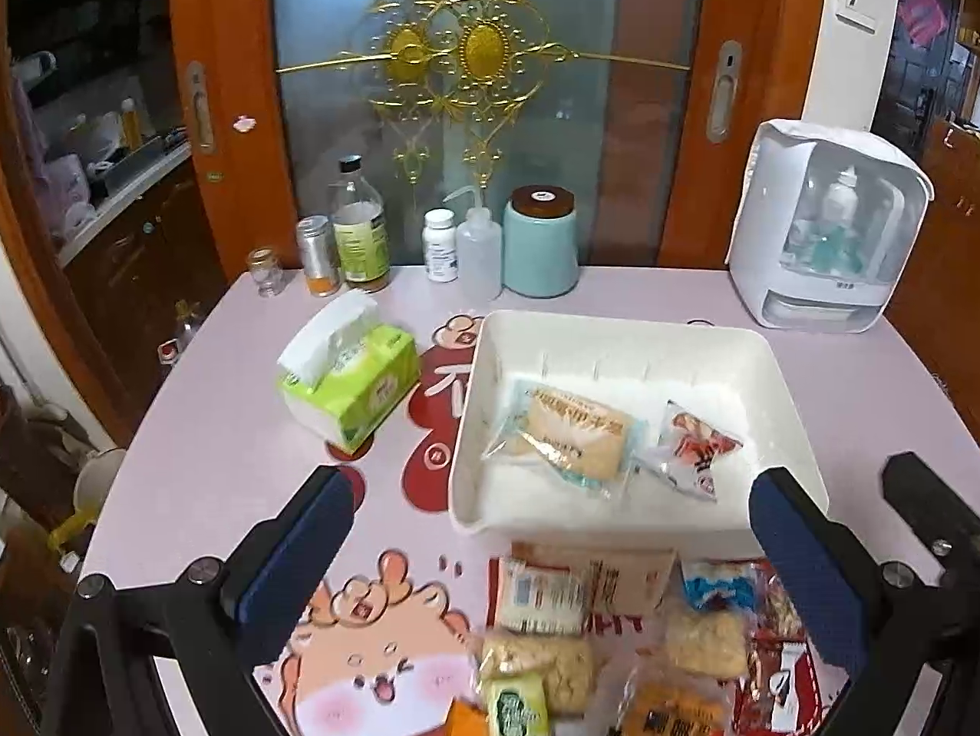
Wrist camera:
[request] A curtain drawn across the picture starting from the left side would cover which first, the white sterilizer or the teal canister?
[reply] The teal canister
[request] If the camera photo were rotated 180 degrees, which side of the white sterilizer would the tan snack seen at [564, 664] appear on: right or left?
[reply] Right
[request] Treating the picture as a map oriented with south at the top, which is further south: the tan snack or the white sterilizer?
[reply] The white sterilizer
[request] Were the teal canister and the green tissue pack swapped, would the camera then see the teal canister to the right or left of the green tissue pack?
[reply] Left
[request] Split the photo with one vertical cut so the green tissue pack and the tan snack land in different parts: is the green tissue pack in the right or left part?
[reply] Left
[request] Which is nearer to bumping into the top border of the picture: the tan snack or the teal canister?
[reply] The teal canister
